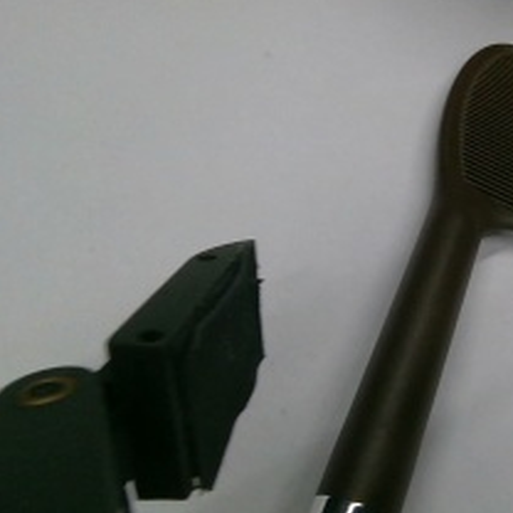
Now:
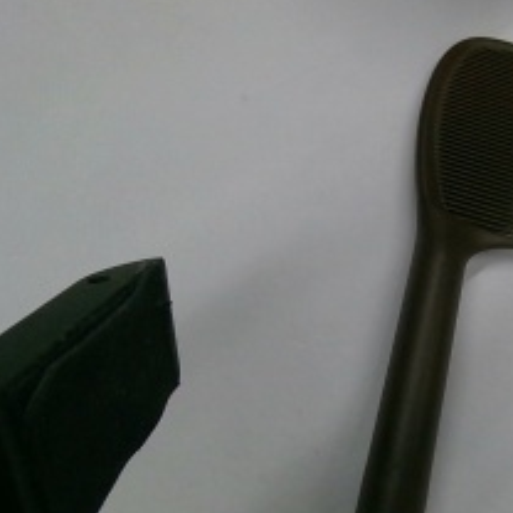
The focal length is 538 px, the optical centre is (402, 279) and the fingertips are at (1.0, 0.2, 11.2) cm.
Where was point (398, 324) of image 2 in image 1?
[402, 280]
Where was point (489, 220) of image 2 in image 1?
[511, 202]
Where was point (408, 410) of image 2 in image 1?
[405, 364]
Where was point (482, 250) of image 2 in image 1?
[500, 229]
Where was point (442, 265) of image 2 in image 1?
[459, 228]
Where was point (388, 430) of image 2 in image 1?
[378, 384]
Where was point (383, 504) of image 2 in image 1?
[361, 464]
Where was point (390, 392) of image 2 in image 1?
[387, 338]
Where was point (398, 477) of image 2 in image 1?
[384, 436]
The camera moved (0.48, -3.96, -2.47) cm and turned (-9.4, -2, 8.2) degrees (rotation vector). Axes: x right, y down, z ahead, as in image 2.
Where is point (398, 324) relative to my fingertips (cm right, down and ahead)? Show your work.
Match in image 1: (402, 280)
Lens distortion: small
With the camera's turn undone = (402, 280) rotated by (9.4, 2, -8.2) degrees = (415, 190)
Disparity in y = 190 − 324 = -134 px
Pixels from centre = 190 − 279 = -89 px
Depth = (focal length × move down − pixels from centre × move ahead) / disparity = (538 × (-3.96) − (-89) × (-2.47)) / (-134) = (-2130.48 − 219.83) / (-134) = -2350.31 / (-134) = 17.5 cm
Right of the camera = (x − centre x) × depth / focal length = (398 − 402) × 17.5 / 538 = -0.1 cm
Down from the camera = (y − centre y) × depth / focal length = (324 − 279) × 17.5 / 538 = 1.5 cm
Offset = (right, down, depth) − fingertips = (-0.1, 1.5, 17.5) − (1.0, 0.2, 11.2) = (-1.1, 1.3, 6.3) cm
Would closing now pinch that exact spot? no
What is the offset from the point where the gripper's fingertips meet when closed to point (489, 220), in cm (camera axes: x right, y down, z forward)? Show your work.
Match in image 1: (511, 202)
Lens distortion: small
With the camera's turn undone = (511, 202) rotated by (9.4, 2, -8.2) degrees = (516, 91)
Disparity in y = 91 − 220 = -129 px
Pixels from centre = 91 − 279 = -188 px
Depth = (focal length × move down − pixels from centre × move ahead) / disparity = (538 × (-3.96) − (-188) × (-2.47)) / (-129) = (-2130.48 − 464.36) / (-129) = -2594.84 / (-129) = 20.1 cm
Right of the camera = (x − centre x) × depth / focal length = (489 − 402) × 20.1 / 538 = 3.3 cm
Down from the camera = (y − centre y) × depth / focal length = (220 − 279) × 20.1 / 538 = -2.2 cm
Offset = (right, down, depth) − fingertips = (3.3, -2.2, 20.1) − (1.0, 0.2, 11.2) = (2.3, -2.4, 8.9) cm
Would closing now pinch that exact spot? no
